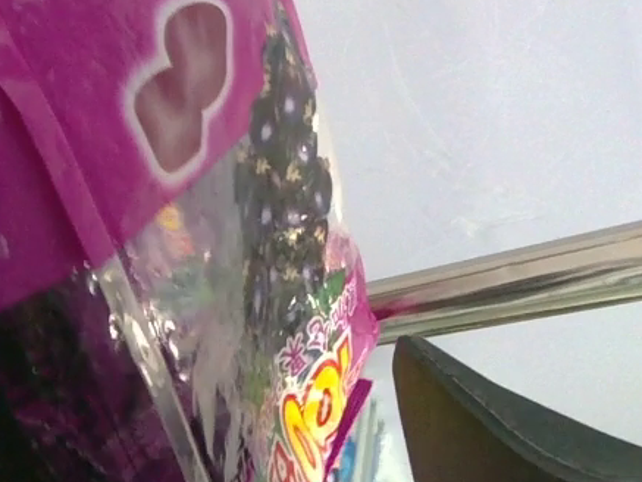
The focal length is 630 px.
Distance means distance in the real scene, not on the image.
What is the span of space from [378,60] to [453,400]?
1.614 ft

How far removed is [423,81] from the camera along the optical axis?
1.863 ft

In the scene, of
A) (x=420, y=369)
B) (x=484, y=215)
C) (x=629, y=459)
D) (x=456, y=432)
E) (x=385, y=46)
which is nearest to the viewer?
(x=629, y=459)

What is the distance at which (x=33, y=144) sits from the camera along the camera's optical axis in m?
0.070

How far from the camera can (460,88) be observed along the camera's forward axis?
56.6cm

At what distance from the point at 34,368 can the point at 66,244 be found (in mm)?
18

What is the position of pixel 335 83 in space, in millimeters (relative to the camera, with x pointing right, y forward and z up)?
(11, 576, 141)

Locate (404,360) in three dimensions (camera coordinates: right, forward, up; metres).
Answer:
(0.018, 0.141, -0.026)

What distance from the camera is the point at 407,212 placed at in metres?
0.623

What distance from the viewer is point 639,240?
0.710ft

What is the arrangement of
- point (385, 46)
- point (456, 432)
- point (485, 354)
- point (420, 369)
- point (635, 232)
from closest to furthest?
point (456, 432)
point (420, 369)
point (635, 232)
point (385, 46)
point (485, 354)

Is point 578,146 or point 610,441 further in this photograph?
point 578,146

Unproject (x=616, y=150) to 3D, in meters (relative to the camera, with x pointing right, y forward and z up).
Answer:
(0.252, 0.573, 0.077)

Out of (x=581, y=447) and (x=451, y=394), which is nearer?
(x=581, y=447)

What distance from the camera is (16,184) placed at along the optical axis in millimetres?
71

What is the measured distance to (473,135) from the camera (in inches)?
22.95

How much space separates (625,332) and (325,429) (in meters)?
0.577

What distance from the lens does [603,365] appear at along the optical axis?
667mm

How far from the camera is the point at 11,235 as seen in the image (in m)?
0.072

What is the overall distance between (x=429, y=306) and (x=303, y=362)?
0.096 m

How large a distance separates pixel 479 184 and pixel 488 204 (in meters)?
0.022

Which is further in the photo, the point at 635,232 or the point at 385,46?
the point at 385,46
